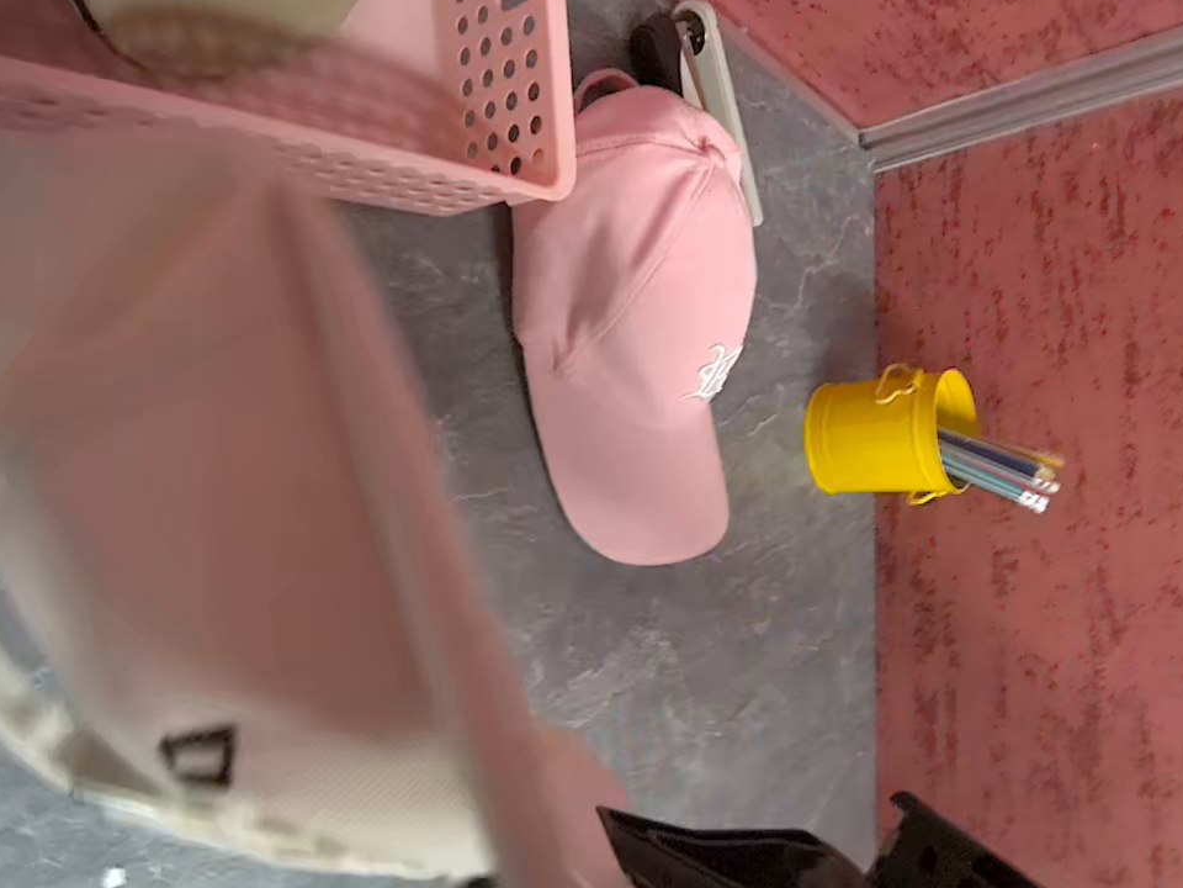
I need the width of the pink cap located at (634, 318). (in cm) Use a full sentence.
Edge to edge, the pink cap located at (634, 318) spans 12.9 centimetres.

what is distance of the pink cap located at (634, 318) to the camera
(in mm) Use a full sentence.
The z-distance from the camera to the pink cap located at (634, 318) is 443 millimetres.

